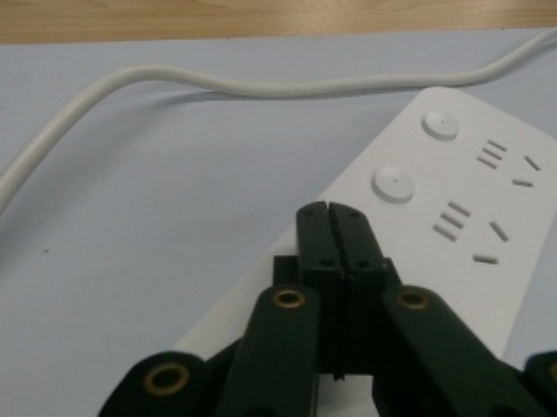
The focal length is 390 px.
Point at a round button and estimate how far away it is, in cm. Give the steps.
Location: (394, 184)
Opposite edges: (372, 184), (412, 184)
Size in the image = 412 - 372 = 40 px
True size ≈ 1.4 cm
Distance from the camera = focal length · true size / size in the image = 390 · 1.4 / 40 = 13.7 cm
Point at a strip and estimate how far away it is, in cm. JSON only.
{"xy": [462, 220], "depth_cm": 12.9}
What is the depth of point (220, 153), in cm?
17.6
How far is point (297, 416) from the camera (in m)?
0.046
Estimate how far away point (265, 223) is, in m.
0.156
